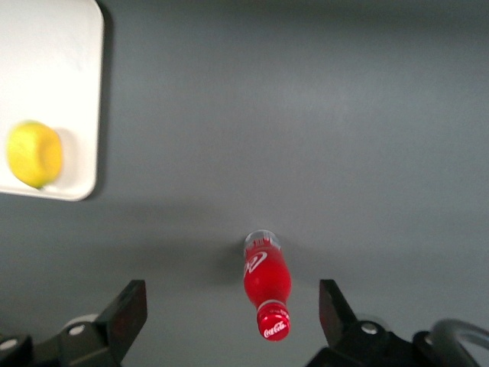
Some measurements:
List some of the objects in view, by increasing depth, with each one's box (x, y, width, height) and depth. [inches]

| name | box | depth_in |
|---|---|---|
| red coca-cola bottle | [244, 230, 48, 111] | 11.0 |
| yellow lemon | [7, 121, 56, 68] | 13.9 |
| white tray | [0, 0, 104, 201] | 14.9 |

